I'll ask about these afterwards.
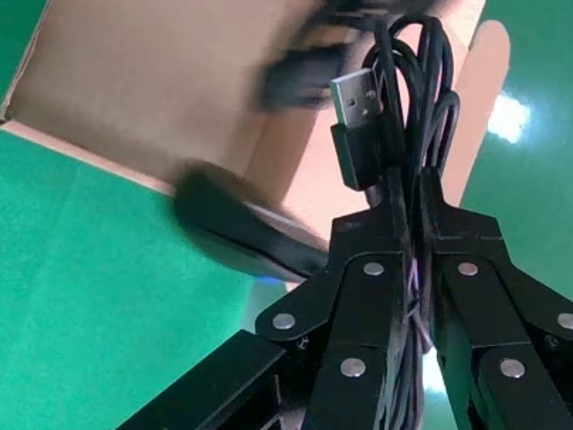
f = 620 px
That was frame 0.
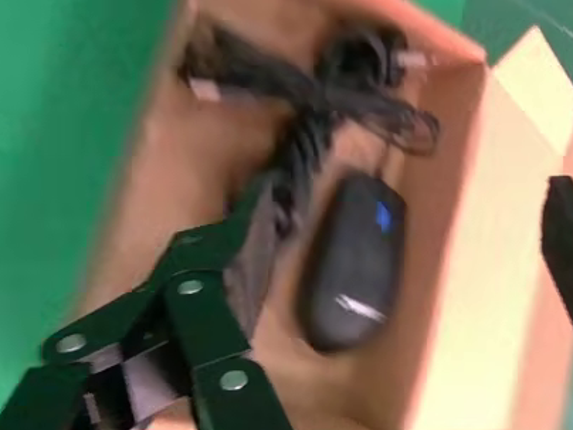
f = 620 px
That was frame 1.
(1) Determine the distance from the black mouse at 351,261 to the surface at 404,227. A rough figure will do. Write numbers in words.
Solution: Four centimetres
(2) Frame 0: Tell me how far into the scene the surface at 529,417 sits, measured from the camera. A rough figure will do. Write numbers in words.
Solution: Eight centimetres
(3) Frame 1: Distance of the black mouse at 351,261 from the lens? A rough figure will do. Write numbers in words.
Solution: Thirty-six centimetres
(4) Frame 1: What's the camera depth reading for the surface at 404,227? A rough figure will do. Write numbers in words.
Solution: Thirty-eight centimetres
